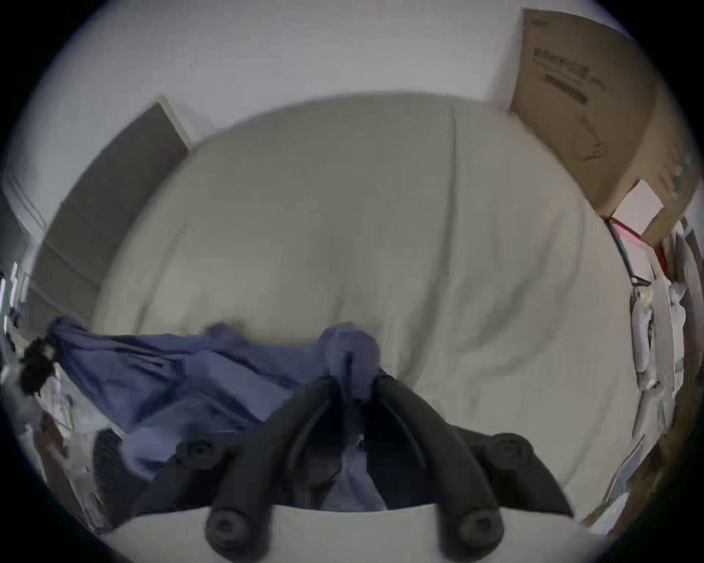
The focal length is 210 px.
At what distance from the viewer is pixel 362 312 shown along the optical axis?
21.6 cm

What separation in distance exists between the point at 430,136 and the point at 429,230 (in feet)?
0.911

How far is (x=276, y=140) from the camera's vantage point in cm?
45.9

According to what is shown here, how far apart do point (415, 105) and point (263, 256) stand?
627mm

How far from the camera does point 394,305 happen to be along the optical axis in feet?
0.700

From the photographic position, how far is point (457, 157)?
31.0 cm

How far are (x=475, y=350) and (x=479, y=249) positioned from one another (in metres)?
0.123

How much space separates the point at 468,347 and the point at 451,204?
0.193m

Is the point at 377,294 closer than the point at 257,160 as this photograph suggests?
Yes

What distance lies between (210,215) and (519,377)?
1.834 feet

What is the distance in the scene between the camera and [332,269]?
0.244m

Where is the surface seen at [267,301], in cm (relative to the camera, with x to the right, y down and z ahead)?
(-10.4, 2.4, 24.0)

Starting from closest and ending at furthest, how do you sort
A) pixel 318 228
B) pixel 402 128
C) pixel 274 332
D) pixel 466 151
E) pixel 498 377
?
pixel 498 377
pixel 274 332
pixel 318 228
pixel 466 151
pixel 402 128

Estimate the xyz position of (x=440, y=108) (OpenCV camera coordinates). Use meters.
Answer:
(0.268, -0.525, 0.447)

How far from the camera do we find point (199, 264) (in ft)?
0.967

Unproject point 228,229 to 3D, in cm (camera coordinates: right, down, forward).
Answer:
(-21.6, -9.1, 31.6)

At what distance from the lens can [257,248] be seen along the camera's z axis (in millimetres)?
281

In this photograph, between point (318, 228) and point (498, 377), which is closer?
point (498, 377)

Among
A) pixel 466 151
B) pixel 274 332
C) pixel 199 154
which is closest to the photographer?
pixel 274 332

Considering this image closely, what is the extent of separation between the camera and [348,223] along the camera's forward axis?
270 mm

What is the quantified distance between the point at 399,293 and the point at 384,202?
138 mm

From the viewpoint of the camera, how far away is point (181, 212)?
1.322 ft

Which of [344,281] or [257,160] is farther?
[257,160]
